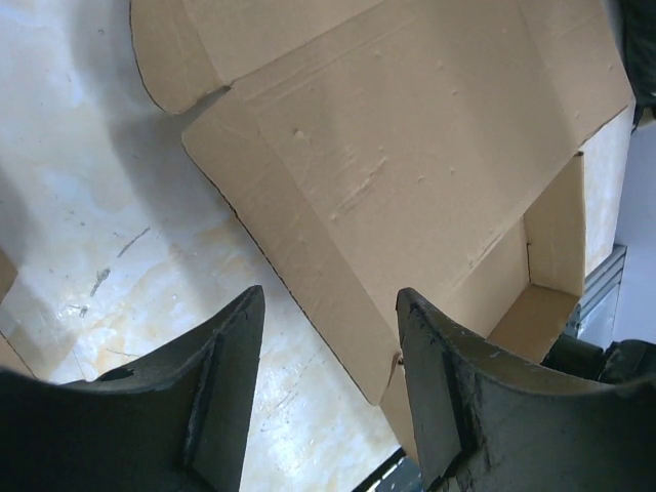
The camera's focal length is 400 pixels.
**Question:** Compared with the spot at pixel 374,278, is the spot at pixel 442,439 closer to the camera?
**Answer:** yes

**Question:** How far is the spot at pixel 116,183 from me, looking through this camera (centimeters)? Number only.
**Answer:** 18.0

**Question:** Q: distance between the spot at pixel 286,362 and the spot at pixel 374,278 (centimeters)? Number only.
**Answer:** 9.0

